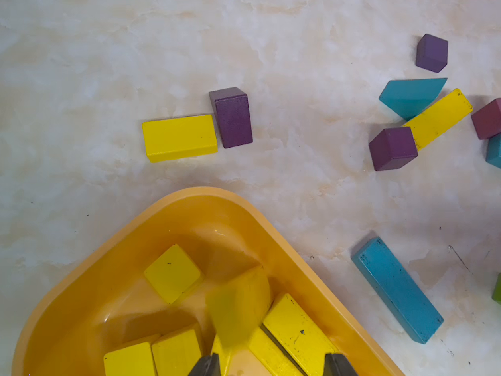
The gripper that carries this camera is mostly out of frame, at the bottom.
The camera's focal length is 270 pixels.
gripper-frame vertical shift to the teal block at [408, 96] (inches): 2.7 up
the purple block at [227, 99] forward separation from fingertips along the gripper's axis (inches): 7.4
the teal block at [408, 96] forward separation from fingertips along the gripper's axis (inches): 9.3
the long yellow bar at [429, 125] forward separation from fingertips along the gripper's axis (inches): 8.9
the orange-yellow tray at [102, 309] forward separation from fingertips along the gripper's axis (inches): 3.4
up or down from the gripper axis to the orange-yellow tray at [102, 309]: down
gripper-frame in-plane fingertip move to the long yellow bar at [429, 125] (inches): 6.5 right and 1.8 up
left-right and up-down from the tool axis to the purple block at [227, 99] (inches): 1.4 left and 2.8 up
